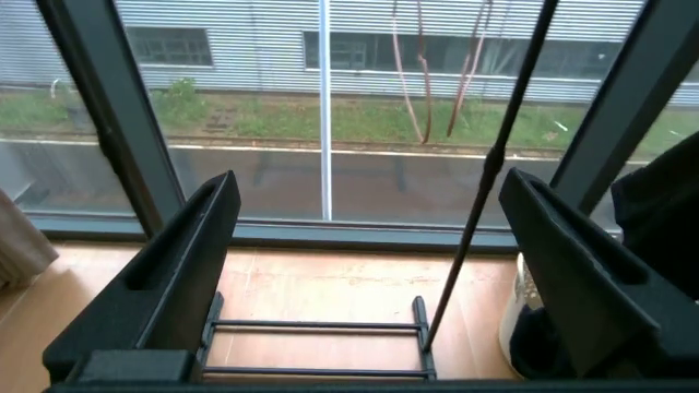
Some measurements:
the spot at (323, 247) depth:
109.7 centimeters.
